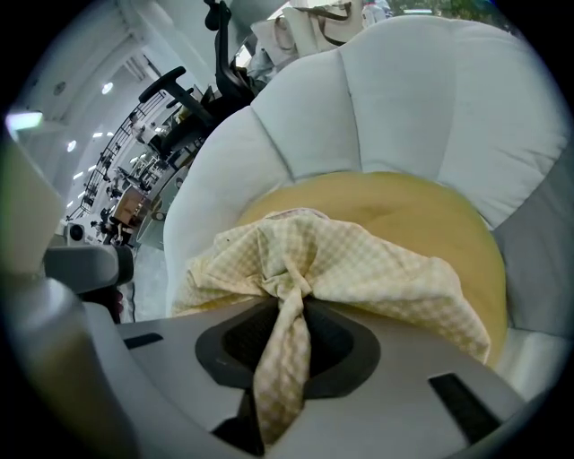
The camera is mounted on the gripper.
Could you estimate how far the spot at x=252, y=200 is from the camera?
224 millimetres
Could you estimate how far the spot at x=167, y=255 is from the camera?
217 millimetres
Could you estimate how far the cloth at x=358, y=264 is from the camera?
99 millimetres
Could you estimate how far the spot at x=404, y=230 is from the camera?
110 millimetres
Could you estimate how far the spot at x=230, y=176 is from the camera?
218 millimetres
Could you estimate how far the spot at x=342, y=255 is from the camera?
106 millimetres
